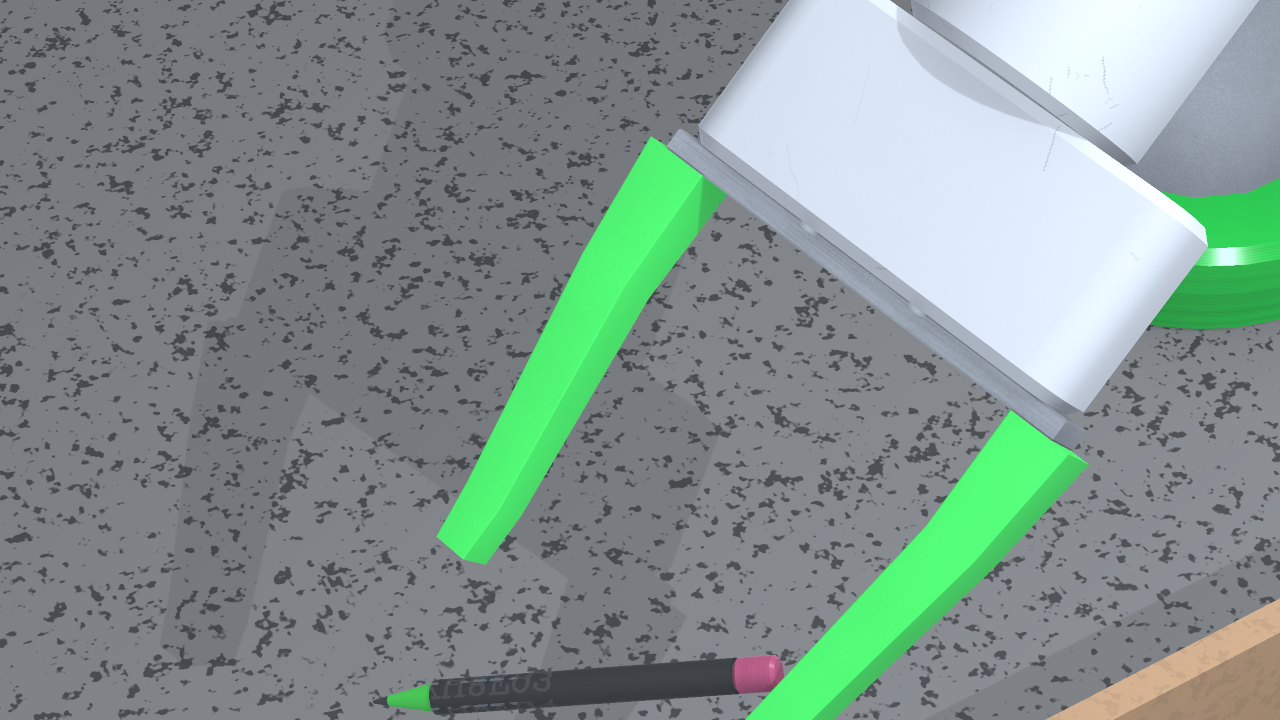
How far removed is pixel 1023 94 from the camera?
0.74m

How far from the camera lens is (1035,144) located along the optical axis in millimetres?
732

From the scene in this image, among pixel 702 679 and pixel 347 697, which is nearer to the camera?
pixel 702 679

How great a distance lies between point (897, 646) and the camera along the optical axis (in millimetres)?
741

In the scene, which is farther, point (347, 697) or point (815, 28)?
point (347, 697)

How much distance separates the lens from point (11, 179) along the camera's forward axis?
1.09m

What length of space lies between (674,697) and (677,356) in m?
0.28

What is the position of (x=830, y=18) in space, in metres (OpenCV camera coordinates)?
(0.045, -0.081, 0.755)

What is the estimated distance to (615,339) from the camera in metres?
0.79

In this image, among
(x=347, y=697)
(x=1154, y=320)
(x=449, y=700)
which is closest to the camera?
(x=449, y=700)

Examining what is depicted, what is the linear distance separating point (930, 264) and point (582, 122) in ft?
1.29

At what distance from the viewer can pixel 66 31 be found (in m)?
1.15

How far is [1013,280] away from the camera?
728 millimetres

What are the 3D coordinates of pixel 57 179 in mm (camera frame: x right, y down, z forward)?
(-200, -62, 1092)

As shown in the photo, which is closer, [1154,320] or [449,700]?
[449,700]

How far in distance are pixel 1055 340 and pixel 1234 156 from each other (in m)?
0.32

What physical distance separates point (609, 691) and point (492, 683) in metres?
0.03

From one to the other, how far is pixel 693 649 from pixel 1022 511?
223 millimetres

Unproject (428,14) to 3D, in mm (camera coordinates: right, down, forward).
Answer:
(-77, -126, 1161)

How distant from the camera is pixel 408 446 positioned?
1.00 m

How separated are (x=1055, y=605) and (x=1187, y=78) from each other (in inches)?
9.94

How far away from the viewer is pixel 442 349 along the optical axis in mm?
1029

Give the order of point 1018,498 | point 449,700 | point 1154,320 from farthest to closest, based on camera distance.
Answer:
point 1154,320, point 449,700, point 1018,498
